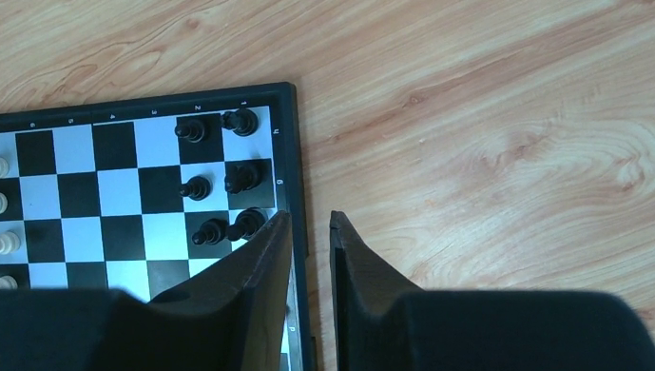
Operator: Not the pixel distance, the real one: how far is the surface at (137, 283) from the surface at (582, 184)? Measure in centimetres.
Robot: approx. 29.4 cm
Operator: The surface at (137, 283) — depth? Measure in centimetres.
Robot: approx. 28.3 cm
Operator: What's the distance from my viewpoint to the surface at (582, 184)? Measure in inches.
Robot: approx. 9.6 in
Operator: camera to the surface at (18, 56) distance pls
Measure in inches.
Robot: approx. 11.9 in
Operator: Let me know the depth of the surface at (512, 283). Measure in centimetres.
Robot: approx. 25.6 cm
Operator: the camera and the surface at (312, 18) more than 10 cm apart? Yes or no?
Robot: yes
